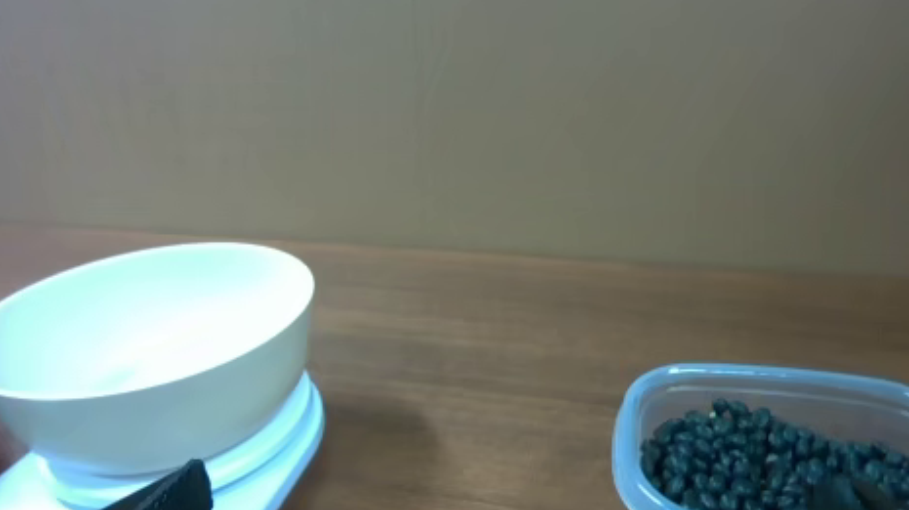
Horizontally, the bowl at pixel (131,362) is offset from the gripper to the left.
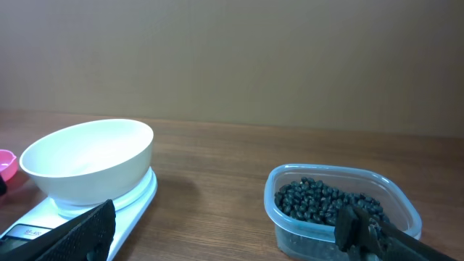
Horizontally, the bowl at pixel (85,163) is offset from the gripper to the left.
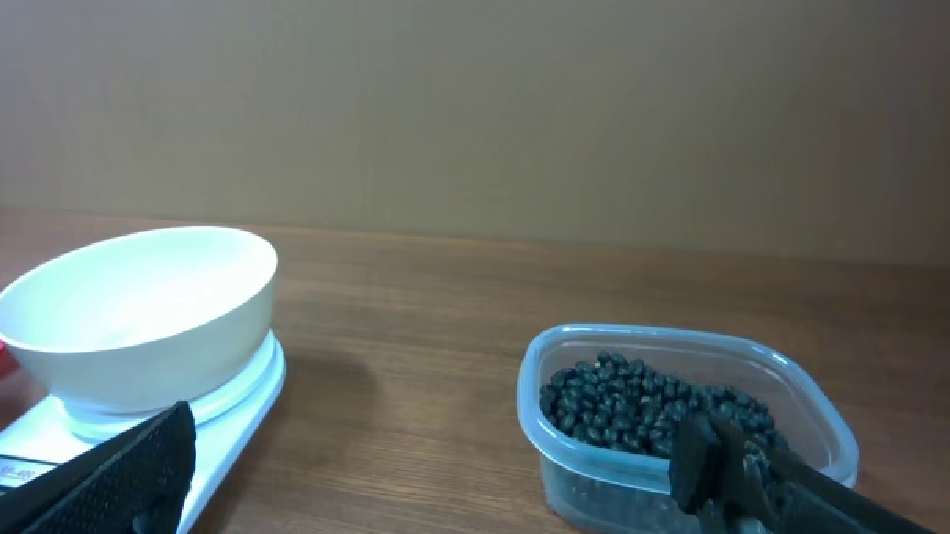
Horizontally, the white scale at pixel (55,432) is offset from the gripper to the left.
